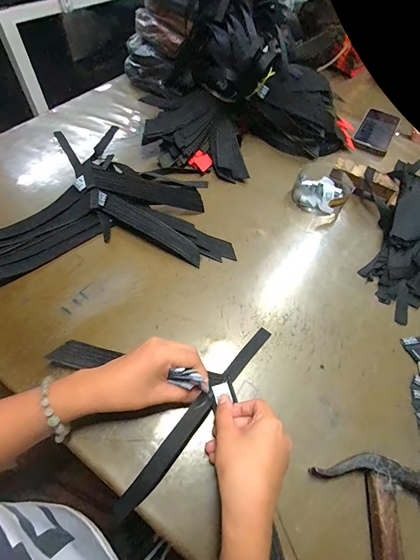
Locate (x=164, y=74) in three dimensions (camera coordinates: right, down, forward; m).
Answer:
(-0.100, -0.449, 0.634)

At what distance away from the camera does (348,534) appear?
28.0 centimetres

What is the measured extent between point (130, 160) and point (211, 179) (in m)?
0.169

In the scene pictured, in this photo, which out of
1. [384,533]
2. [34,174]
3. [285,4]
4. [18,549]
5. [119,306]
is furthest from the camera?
[34,174]

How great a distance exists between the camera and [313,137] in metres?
0.601

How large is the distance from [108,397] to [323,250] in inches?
14.98

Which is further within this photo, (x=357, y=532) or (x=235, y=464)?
(x=357, y=532)

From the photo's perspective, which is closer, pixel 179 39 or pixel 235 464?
pixel 235 464

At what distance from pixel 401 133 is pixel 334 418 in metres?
0.678

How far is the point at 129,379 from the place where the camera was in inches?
11.36

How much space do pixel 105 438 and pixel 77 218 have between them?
32.8cm

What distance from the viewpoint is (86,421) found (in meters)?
0.321

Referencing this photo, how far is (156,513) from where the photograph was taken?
28.3cm

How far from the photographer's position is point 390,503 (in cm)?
28.0

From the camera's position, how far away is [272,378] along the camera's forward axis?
36.2 cm

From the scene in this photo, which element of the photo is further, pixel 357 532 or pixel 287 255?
pixel 287 255

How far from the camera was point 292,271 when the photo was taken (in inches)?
17.60

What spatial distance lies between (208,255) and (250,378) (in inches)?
7.62

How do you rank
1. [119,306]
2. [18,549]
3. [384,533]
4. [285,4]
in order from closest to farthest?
1. [18,549]
2. [384,533]
3. [119,306]
4. [285,4]

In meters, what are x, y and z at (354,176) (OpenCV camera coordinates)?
(0.267, -0.193, 0.537)

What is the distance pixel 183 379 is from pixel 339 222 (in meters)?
0.392

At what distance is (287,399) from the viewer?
0.350m

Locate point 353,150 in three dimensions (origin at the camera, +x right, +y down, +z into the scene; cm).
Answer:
(31.1, -28.0, 62.7)
